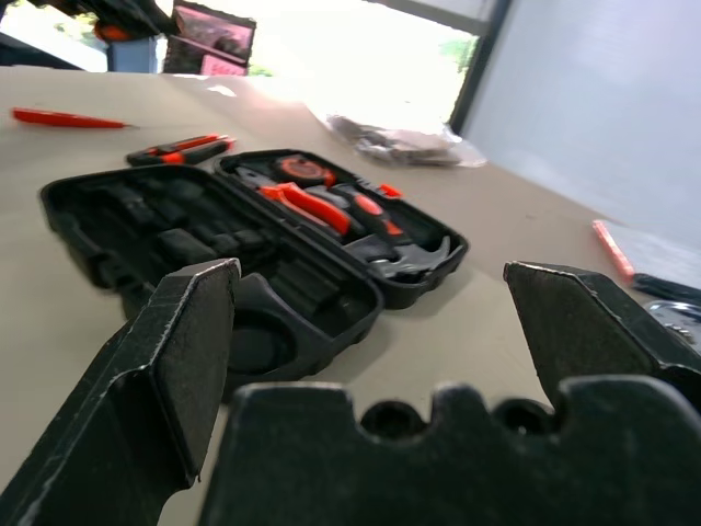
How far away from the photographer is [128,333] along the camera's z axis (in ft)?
0.206

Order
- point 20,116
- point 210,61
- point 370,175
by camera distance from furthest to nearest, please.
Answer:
point 210,61
point 370,175
point 20,116

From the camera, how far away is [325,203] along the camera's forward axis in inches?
15.68

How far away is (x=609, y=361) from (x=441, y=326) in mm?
254

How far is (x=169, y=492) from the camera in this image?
0.213 feet

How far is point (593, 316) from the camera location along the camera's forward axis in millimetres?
69

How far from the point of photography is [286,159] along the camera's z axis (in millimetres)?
477

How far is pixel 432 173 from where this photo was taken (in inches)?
24.64

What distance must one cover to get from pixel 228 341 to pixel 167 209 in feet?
0.858

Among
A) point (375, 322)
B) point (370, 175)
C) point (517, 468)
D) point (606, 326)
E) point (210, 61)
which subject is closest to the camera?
point (517, 468)

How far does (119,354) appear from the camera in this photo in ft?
0.194

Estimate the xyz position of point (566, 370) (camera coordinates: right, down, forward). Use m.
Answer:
(0.040, 0.020, 0.075)

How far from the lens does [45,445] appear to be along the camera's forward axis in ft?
0.173

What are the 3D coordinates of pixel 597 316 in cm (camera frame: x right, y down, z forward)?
(4.1, 0.9, 6.8)

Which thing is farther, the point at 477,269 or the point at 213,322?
the point at 477,269

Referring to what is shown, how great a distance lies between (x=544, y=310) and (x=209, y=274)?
0.066 meters

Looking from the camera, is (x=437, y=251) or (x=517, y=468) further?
(x=437, y=251)

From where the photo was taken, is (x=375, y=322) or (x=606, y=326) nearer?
(x=606, y=326)

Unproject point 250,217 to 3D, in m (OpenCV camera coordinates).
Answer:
(-0.074, -0.034, 0.344)

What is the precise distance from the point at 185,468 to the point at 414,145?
2.050 feet

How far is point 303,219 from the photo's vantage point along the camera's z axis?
0.371 m

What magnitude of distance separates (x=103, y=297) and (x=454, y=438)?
25.1 centimetres

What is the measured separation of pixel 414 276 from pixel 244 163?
0.216 m
